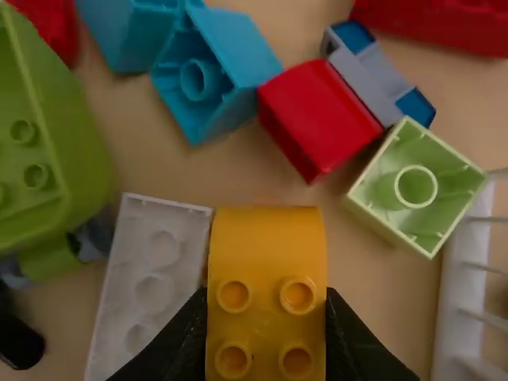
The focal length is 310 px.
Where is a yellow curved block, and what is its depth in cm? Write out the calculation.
Location: (267, 261)
Edges: (208, 294), (325, 294)
Apparent size = 325 − 208 = 117 px
True size ≈ 3.1 cm
Depth = focal length × true size ÷ apparent size = 310 × 3.1 ÷ 117 = 8.2 cm
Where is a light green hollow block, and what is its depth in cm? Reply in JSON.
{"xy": [417, 188], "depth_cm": 9.9}
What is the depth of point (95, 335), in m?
0.10
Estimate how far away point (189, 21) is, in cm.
9.6
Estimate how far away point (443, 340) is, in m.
0.11
